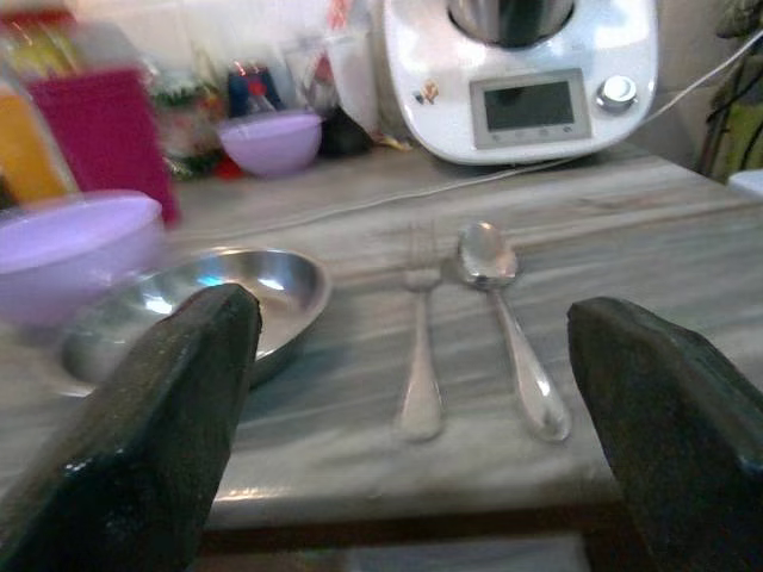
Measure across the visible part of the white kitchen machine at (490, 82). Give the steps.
Real size: about 28.3 cm
Endpoints: (392, 82), (656, 82)
Size in pixels = 656 - 392 = 264 px
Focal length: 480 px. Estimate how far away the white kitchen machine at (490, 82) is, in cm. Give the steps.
Distance from the camera = focal length * real size / size in pixels = 480 * 28.3 / 264 = 51.5 cm
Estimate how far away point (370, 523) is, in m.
0.198
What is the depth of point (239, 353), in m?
0.090
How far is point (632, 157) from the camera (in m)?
0.535
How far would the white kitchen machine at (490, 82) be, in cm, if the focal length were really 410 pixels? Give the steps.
Distance from the camera = focal length * real size / size in pixels = 410 * 28.3 / 264 = 44.0 cm
